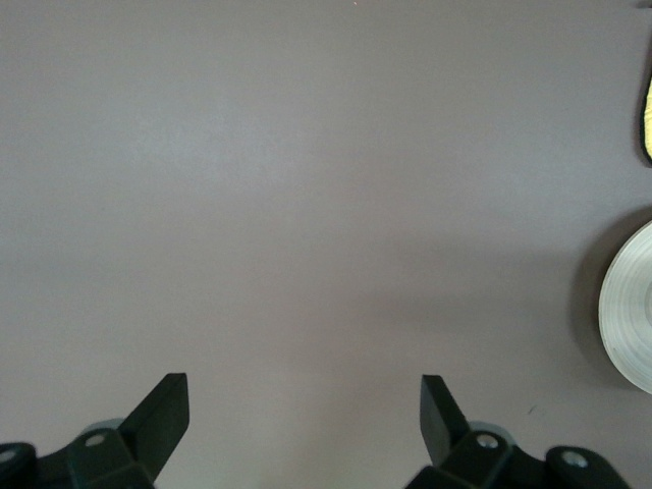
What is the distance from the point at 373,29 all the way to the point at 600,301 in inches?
20.30

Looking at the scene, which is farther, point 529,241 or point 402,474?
point 402,474

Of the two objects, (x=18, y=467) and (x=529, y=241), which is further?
(x=529, y=241)

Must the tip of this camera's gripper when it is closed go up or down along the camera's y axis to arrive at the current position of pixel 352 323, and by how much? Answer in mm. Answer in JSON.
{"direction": "down", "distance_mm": 56}

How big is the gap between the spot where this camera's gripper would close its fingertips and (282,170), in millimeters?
471

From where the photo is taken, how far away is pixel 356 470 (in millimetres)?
662

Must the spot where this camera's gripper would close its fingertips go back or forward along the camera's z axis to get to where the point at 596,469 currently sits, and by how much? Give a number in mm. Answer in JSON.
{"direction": "back", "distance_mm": 71}

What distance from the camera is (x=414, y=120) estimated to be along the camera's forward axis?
22.83 inches

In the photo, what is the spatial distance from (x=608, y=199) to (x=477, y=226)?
0.20 metres

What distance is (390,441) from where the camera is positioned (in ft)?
2.14

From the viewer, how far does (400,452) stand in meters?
0.66

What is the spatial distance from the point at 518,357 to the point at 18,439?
84.7cm

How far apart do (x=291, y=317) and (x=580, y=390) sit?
1.575 ft

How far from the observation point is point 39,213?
0.61 meters

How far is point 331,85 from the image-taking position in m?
0.58

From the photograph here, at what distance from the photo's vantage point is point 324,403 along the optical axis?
0.65 meters

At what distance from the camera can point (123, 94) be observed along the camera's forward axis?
58.6 cm

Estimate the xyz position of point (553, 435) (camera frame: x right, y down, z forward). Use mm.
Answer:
(369, 307, 644)

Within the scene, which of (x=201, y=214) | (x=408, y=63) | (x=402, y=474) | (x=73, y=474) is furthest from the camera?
(x=402, y=474)

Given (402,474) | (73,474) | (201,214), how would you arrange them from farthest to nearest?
(402,474), (201,214), (73,474)

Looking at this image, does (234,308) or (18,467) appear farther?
(234,308)

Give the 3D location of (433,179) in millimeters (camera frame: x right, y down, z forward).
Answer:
(156, -104, 591)

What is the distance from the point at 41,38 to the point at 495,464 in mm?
762

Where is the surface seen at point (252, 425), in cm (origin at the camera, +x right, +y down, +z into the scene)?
(-12.9, 29.4, 65.6)

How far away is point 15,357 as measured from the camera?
0.65 m

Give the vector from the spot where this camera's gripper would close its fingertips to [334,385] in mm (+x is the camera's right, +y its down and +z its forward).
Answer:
(19, 160, 478)

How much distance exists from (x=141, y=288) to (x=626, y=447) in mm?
830
